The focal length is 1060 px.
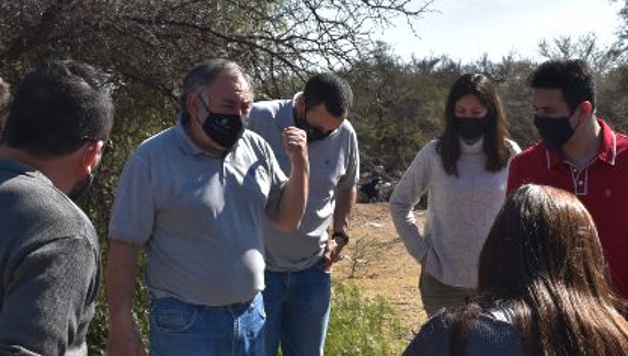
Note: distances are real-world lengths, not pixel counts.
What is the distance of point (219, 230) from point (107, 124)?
1.38 meters

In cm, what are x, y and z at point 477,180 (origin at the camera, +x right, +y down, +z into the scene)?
(75, 1, 480)

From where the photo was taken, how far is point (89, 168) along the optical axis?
2.56 m

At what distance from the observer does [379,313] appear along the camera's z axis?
26.0 ft

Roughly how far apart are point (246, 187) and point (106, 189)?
3.03 meters

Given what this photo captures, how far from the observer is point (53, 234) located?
2.31m

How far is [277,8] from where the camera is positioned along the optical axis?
7.48m

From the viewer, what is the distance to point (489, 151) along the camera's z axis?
481 centimetres

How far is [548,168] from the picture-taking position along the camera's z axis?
4112mm

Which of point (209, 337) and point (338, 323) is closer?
point (209, 337)

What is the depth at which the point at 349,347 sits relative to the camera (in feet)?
23.4

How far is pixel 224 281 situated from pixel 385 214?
49.1ft

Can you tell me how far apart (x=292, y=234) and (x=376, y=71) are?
2.70 metres

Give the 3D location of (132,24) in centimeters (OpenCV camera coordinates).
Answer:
(-112, -95, 665)

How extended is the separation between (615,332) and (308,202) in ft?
9.61

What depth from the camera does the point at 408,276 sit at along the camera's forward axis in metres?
12.9

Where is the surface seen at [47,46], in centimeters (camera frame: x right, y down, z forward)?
(-162, -81, 659)

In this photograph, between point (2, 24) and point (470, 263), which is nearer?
point (470, 263)

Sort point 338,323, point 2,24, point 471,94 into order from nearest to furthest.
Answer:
point 471,94 < point 2,24 < point 338,323

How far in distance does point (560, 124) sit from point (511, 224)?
1895 mm

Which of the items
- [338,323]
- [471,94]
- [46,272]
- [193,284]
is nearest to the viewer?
[46,272]

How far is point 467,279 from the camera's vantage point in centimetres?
481

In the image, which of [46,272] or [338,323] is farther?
[338,323]
